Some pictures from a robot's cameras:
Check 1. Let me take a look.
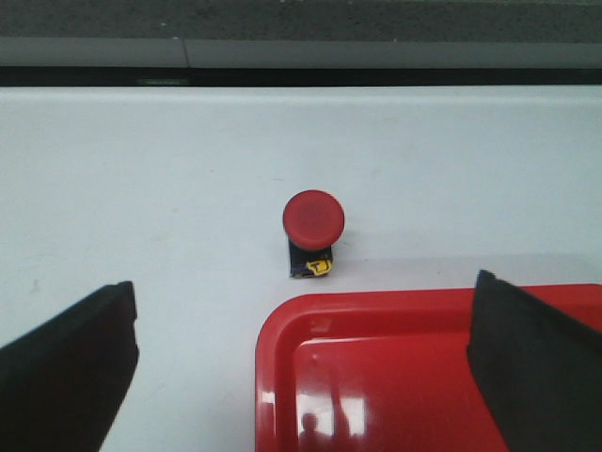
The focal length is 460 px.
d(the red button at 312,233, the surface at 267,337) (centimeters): 8
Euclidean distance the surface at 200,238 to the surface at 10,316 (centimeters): 14
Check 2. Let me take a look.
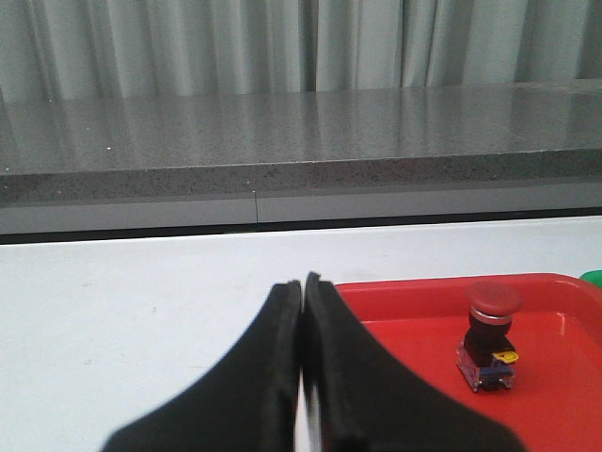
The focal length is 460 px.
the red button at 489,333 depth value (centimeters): 34
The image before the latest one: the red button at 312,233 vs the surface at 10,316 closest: red button at 312,233
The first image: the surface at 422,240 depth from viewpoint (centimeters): 36
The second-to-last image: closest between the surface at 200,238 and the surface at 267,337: surface at 267,337
